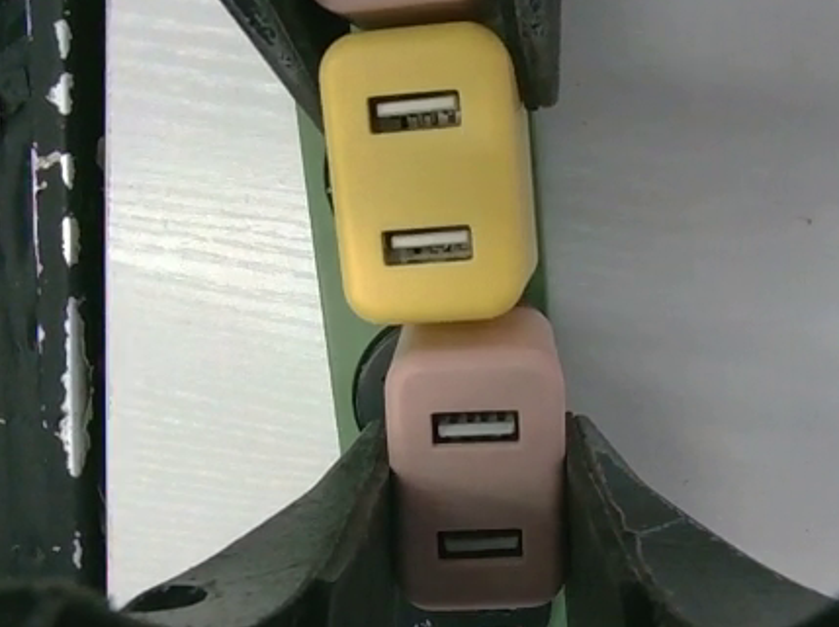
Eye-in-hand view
Q1. What's the yellow plug near x=427, y=120's width? Spell it out.
A1. three centimetres

Q2. The yellow plug near x=427, y=120 length? Spell it out.
A2. four centimetres

Q3. What is the distance between the yellow plug near x=427, y=120 and the pink USB plug near x=472, y=393, measured point to point? Spell it out.
A3. four centimetres

